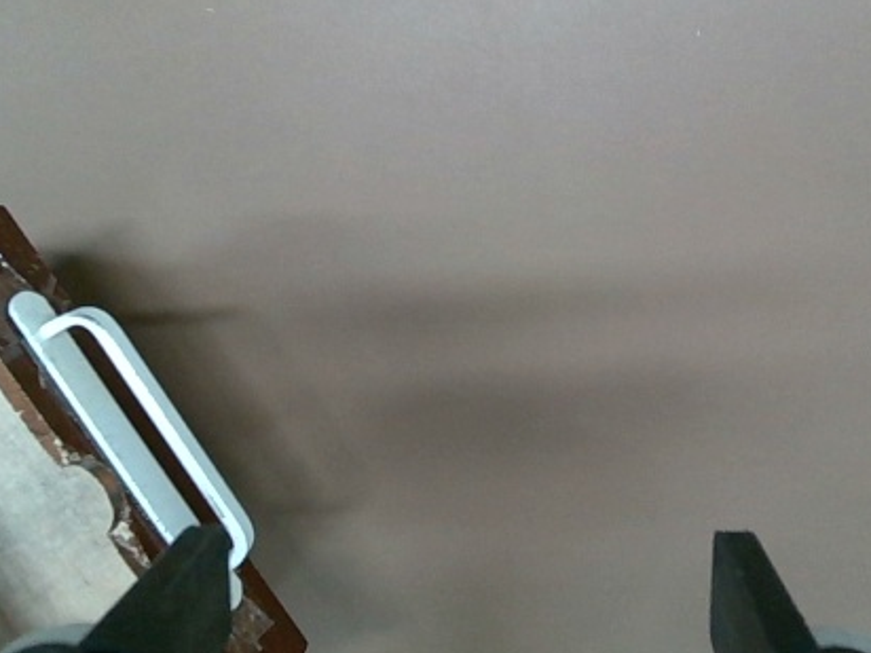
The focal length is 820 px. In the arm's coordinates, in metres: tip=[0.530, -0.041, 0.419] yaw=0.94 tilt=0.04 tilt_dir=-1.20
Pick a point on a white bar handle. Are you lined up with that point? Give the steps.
White bar handle: at (43, 328)
Spot straight below the gripper: (517, 194)
Offset right in the image ≈ -0.249 m
Offset up in the image ≈ -0.044 m
Image right, in the arm's axes = (cos(yaw), sin(yaw)) = (cos(0.94), sin(0.94)) = (0.590, 0.808)
Image up, in the arm's axes = (-sin(yaw), cos(yaw)) = (-0.808, 0.590)
Move = offset right × image right + offset up × image up = -0.249 × (0.590, 0.808) + (-0.044) × (-0.808, 0.590) = (-0.111, -0.227) m
New position = tip + move = (0.530, -0.041) + (-0.111, -0.227) = (0.419, -0.268) m
Distance to move = √((-0.111)² + (-0.227)²) = 0.253 m
Lined up (within 0.02 m)? 0.253 ≥ 0.02, so no
